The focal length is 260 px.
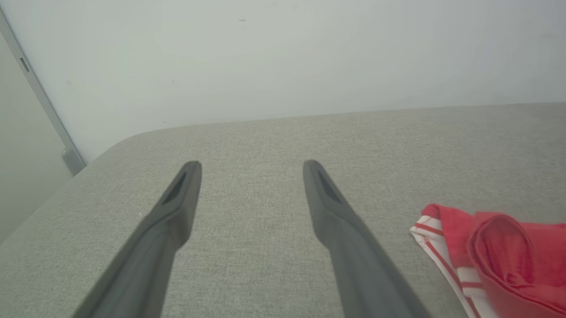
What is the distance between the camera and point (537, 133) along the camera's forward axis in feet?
1.126

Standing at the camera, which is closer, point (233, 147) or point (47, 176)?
point (233, 147)

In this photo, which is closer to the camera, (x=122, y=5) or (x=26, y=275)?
(x=26, y=275)

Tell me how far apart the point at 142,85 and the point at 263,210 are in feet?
1.919

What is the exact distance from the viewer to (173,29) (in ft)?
1.891

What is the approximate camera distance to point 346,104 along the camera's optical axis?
26.13 inches

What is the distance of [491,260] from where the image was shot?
162mm

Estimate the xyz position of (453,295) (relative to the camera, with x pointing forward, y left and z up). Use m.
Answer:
(0.192, -0.122, -0.098)

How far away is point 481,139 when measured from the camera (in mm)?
344

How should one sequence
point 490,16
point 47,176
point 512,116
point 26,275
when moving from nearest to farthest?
point 26,275
point 512,116
point 490,16
point 47,176

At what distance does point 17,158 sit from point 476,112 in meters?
1.022

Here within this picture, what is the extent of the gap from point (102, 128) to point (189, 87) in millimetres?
339

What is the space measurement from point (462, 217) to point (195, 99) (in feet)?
2.094

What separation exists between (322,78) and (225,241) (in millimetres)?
494

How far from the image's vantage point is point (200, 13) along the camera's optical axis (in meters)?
0.555

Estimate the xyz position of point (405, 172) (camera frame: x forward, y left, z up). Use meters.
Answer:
(0.301, -0.136, -0.015)

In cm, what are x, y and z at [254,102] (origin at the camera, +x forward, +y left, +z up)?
(67.4, 7.5, 14.9)

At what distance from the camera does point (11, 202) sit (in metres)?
0.591

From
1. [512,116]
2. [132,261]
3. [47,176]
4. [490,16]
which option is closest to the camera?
[132,261]

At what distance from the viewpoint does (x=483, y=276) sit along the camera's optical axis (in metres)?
0.158

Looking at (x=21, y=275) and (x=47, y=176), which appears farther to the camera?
(x=47, y=176)

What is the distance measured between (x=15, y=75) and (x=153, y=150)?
54.2cm

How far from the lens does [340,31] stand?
22.31 inches
